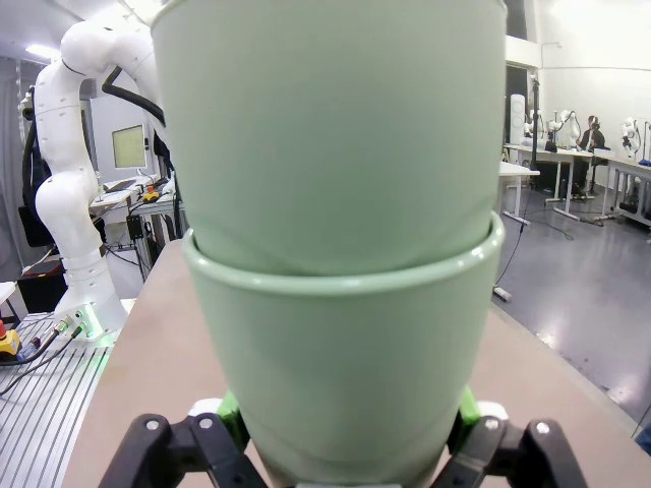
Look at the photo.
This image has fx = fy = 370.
front-most of the surface at (56,69), the surface at (550,470): the surface at (550,470)
the surface at (24,284) distance from viewpoint: 203 cm
measured distance the surface at (425,314) to the surface at (618,219): 449 cm
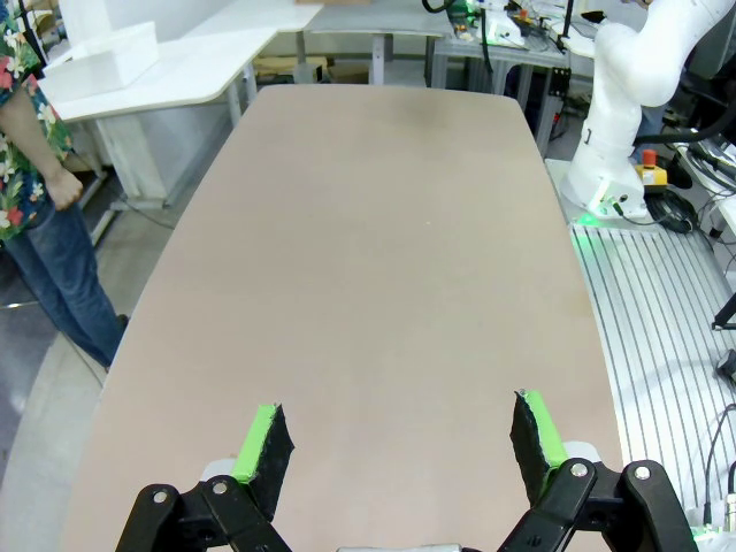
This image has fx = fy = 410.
front-most of the surface at (227,447), the surface at (144,116): the surface at (227,447)
the surface at (542,328) distance from viewpoint: 49 cm
measured distance the surface at (144,116) to the surface at (477,477): 209 cm
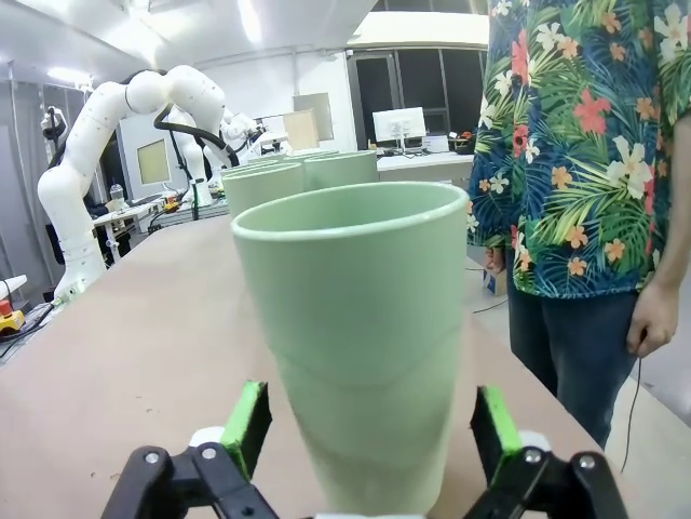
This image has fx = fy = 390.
front-most of the surface at (242,420), the surface at (375,64): the surface at (242,420)
the surface at (171,23) distance from viewpoint: 322 cm
measured distance the surface at (375,64) to the surface at (87,298): 531 cm
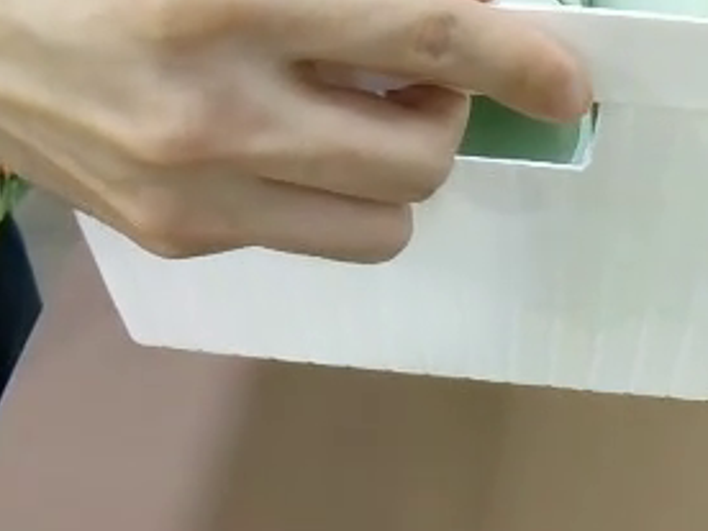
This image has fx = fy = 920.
front-most of the surface at (324,501), the surface at (496,211): the surface at (496,211)
the surface at (480,26) distance from viewpoint: 18 cm
measured distance the surface at (247,11) to the surface at (232,514): 34 cm
